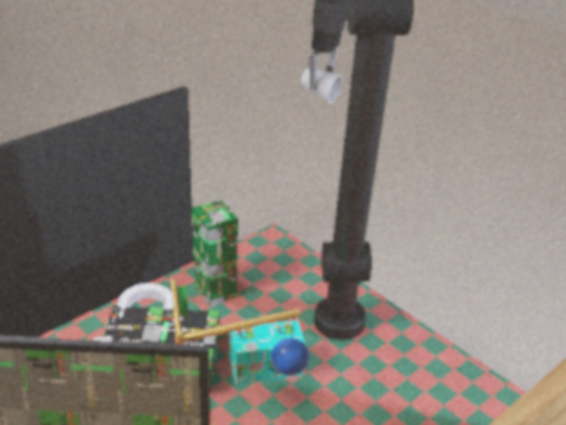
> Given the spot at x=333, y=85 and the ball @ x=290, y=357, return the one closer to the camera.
ball @ x=290, y=357
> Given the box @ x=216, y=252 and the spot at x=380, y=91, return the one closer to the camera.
spot at x=380, y=91
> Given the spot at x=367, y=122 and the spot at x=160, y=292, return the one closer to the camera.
spot at x=367, y=122
